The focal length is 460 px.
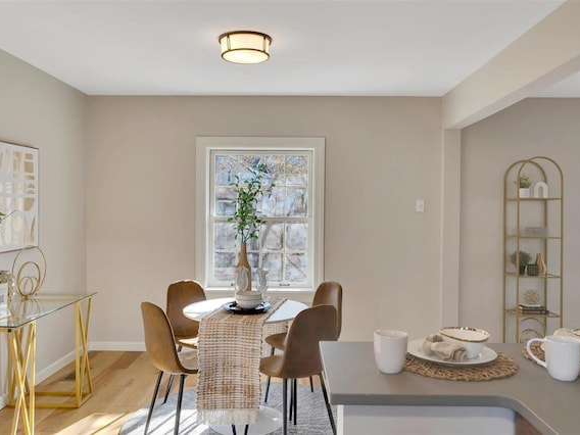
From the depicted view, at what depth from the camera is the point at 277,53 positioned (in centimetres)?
311

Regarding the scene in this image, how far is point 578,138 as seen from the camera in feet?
13.9

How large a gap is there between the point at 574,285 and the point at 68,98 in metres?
4.86

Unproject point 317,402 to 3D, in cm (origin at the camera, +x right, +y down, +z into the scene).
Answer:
(19, 130, 323)

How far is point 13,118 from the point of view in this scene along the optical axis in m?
3.28

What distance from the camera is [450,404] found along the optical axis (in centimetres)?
113

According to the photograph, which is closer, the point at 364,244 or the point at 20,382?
the point at 20,382

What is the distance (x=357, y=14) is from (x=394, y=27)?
0.92ft

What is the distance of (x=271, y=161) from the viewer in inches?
174

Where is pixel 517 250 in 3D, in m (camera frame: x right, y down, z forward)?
(2.03, 0.30, 4.12)

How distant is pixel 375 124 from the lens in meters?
4.30

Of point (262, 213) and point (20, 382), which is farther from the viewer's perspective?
point (262, 213)

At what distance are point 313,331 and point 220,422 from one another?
2.45 ft

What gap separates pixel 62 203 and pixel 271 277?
196 cm

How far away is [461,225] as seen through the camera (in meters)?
4.29

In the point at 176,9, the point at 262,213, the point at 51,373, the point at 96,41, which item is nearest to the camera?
the point at 176,9

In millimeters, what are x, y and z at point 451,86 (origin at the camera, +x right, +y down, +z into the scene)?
(1368, -1108, 3887)

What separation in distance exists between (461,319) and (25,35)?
13.5ft

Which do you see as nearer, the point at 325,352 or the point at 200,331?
the point at 325,352

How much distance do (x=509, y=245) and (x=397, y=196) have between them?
1123 mm

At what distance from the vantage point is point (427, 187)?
14.1 feet

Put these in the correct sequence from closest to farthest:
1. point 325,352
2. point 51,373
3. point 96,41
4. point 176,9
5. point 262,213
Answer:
point 325,352
point 176,9
point 96,41
point 51,373
point 262,213

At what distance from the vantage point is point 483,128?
4.27m
